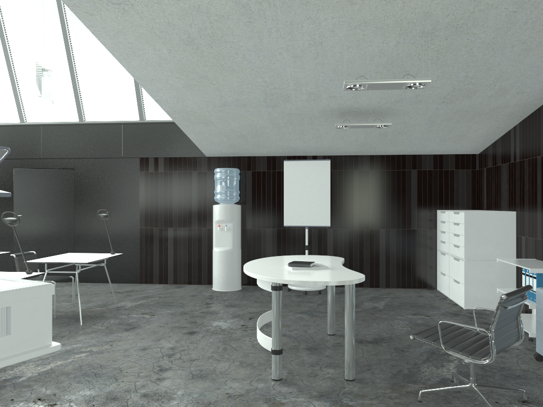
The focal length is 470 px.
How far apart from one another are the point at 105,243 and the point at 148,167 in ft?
4.56

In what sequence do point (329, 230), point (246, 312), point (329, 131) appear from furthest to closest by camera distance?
point (329, 230) > point (329, 131) > point (246, 312)

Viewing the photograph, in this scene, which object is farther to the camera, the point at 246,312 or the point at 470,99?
the point at 246,312

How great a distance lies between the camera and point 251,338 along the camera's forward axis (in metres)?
4.41

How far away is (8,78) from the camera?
7.37 metres

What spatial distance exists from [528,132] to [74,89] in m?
6.34

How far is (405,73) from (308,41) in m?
1.05

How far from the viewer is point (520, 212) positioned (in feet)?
17.8

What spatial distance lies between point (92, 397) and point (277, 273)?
4.87ft

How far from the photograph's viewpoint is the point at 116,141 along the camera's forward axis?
7.39 m

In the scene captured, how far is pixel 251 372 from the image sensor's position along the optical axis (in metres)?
3.54

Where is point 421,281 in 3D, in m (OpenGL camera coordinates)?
(2.21, -1.15, -6.93)

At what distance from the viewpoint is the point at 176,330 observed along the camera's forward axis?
15.3 feet

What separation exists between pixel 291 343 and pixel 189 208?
140 inches

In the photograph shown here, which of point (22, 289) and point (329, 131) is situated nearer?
point (22, 289)

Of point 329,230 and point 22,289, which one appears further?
point 329,230

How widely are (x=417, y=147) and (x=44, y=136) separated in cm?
575

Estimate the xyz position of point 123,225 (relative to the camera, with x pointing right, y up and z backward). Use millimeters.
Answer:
(-2320, -346, -7387)

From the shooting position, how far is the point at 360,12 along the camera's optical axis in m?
3.29

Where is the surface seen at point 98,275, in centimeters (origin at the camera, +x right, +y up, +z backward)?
(-274, -115, -745)

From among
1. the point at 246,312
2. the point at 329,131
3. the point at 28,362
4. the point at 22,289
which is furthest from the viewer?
the point at 329,131

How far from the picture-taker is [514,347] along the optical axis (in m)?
4.13

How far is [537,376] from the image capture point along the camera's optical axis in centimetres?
344
